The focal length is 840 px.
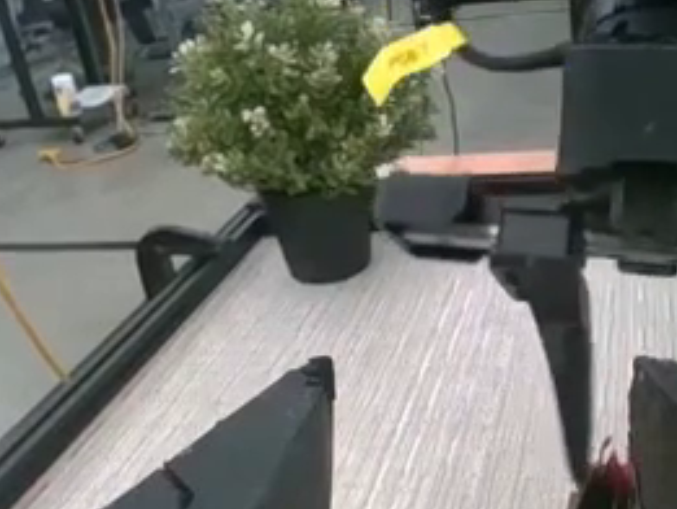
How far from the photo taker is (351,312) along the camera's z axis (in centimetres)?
58.4

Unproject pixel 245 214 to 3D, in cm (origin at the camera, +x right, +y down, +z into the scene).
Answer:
(-7.9, -3.5, 73.5)

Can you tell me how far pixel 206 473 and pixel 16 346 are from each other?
261.4 centimetres

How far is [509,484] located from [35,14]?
472.7 cm

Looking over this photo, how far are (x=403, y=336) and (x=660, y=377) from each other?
1.475 feet

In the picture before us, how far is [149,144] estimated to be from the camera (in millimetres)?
4186

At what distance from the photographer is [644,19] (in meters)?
0.26

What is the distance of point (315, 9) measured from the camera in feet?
1.78

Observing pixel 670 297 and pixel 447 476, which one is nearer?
pixel 447 476

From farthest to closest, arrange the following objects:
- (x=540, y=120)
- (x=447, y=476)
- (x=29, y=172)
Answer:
(x=29, y=172) > (x=540, y=120) > (x=447, y=476)

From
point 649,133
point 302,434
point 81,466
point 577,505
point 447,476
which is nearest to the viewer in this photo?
point 302,434

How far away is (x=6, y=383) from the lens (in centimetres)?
232.9

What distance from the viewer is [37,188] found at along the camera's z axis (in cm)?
384.6

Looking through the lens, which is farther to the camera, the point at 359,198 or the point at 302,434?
the point at 359,198

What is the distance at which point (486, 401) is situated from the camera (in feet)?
1.53

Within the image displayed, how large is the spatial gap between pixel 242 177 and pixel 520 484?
0.879 feet

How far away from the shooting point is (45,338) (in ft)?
8.23

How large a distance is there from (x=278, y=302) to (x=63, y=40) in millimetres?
4540

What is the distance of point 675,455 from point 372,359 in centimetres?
44.1

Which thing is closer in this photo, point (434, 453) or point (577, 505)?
point (577, 505)

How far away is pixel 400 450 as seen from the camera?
0.44 metres

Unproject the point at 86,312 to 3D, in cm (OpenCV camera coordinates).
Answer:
(-76.0, 17.6, 261.8)

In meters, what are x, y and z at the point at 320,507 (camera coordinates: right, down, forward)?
(-0.002, 0.029, 0.097)
